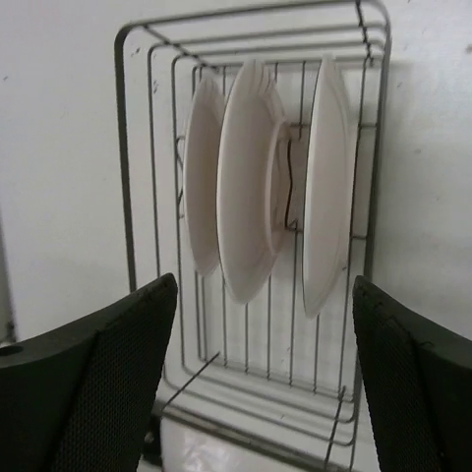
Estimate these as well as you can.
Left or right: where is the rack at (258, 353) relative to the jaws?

Left, judging by the image.

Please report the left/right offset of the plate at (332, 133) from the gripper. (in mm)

38 mm right, approximately.

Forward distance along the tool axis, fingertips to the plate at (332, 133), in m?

About 0.116 m along the axis.

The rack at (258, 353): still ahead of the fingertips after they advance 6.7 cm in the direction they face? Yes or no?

Yes

